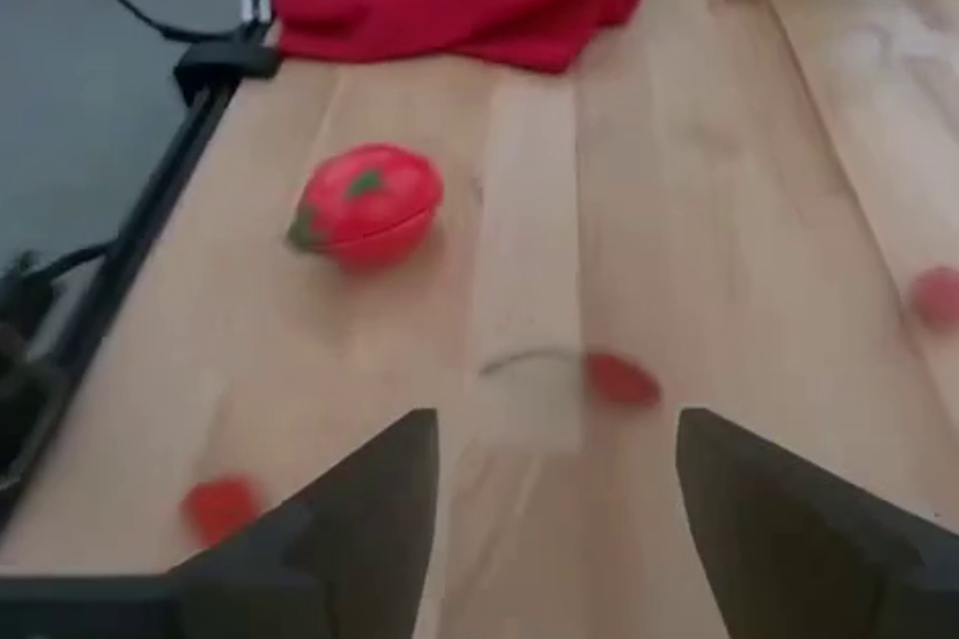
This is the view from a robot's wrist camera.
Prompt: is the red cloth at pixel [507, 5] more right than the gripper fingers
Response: No

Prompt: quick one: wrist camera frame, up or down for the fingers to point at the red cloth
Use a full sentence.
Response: For the jaws to point directly at the red cloth, the camera frame direction is up.

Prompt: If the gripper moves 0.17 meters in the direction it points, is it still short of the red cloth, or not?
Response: Yes

